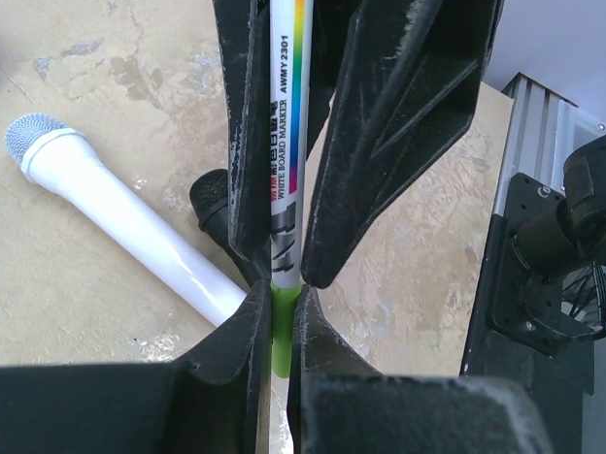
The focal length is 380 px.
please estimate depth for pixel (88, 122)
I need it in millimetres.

329 millimetres.

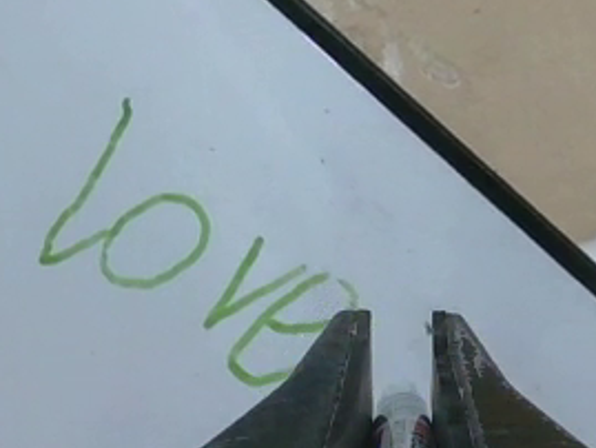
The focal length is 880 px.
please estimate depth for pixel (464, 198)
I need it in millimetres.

207 millimetres.

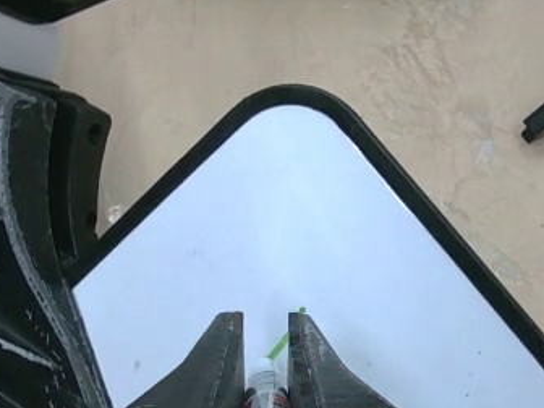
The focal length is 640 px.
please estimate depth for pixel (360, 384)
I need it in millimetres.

101 millimetres.

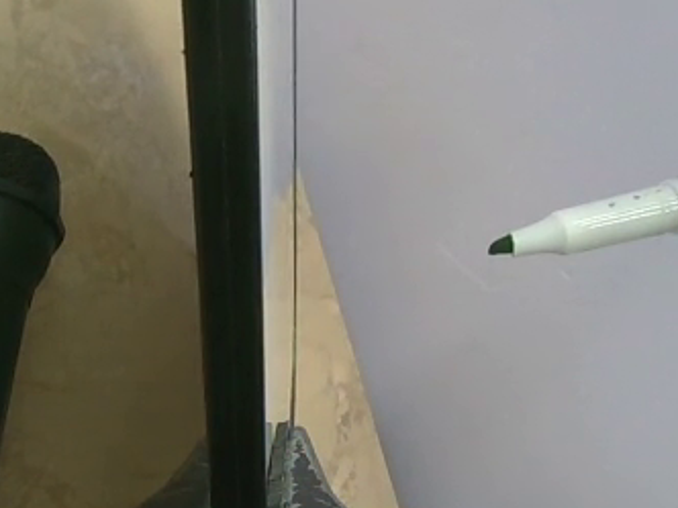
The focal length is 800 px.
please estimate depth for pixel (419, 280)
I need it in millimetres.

664 millimetres.

